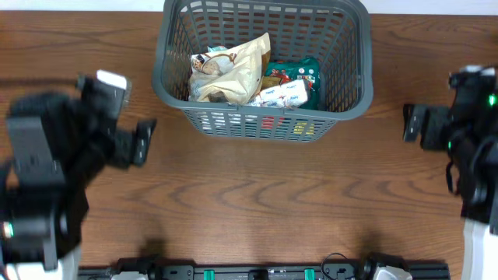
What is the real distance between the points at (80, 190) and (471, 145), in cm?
48.6
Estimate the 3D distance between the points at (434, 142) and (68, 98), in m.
0.517
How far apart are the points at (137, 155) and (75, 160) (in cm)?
11.7
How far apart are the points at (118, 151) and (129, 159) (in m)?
0.019
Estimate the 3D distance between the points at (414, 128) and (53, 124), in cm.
51.1
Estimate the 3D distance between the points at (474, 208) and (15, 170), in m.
0.510
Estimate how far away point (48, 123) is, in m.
0.364
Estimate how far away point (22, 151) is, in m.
0.362
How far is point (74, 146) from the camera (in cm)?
39.9
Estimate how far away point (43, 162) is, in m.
0.370
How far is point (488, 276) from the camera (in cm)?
38.4
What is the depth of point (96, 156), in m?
0.449
